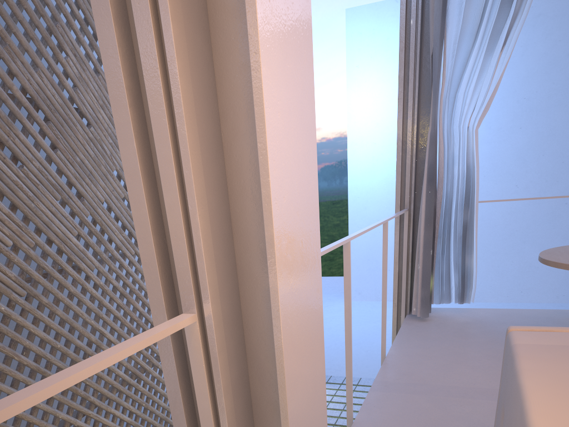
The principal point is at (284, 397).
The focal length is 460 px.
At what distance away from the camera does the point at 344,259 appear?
1129 millimetres

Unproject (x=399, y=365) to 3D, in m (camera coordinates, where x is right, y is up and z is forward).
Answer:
(0.42, 0.12, 1.65)

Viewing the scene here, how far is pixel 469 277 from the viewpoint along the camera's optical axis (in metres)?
2.09

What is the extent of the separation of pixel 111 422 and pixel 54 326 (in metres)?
0.70

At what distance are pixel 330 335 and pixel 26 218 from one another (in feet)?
16.4

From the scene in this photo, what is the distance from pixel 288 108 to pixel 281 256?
5.4 inches

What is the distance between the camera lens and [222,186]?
490 millimetres

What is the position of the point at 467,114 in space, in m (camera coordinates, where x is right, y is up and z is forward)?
(0.75, 1.15, 1.87)

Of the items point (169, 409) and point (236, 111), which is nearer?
point (236, 111)

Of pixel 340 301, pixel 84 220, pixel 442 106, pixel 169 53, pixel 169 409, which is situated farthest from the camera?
pixel 340 301

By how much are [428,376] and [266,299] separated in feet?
3.67

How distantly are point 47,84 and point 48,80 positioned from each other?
2 cm

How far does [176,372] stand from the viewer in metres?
0.54

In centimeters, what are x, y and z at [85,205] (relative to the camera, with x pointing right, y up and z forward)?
(-107, 103, 245)

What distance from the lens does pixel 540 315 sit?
81.9 inches

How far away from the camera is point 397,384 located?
4.89ft

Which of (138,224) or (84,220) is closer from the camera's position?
(138,224)

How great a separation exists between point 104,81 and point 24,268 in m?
1.28

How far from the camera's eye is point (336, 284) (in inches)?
405

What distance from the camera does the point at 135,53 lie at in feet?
1.42

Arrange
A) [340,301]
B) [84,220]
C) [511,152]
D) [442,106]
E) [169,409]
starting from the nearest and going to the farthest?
[442,106] < [84,220] < [169,409] < [511,152] < [340,301]

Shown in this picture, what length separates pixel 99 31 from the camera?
411 millimetres

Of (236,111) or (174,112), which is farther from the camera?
(236,111)
